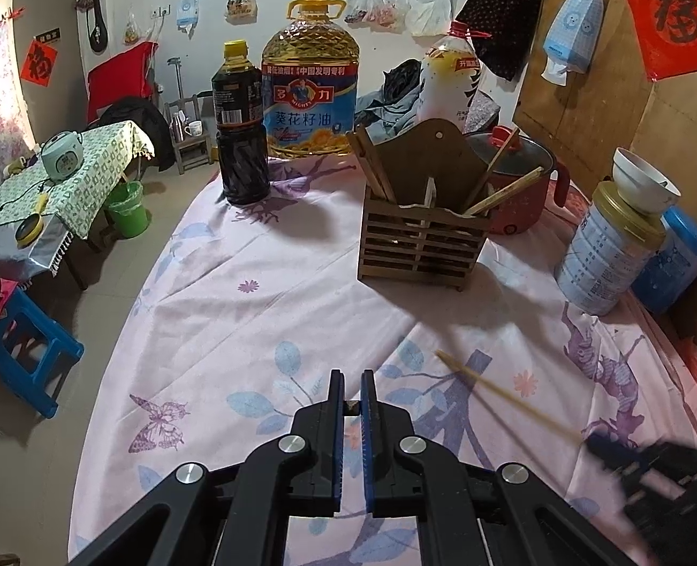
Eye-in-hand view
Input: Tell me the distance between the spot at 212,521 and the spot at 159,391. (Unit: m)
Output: 0.286 m.
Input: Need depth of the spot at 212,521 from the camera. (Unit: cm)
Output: 5.8 cm.
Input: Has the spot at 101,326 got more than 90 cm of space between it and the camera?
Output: Yes.
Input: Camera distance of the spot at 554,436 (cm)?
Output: 28.1 cm.
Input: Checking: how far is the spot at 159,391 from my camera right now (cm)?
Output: 28.8 cm.
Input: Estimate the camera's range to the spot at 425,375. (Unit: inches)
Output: 13.1 in.
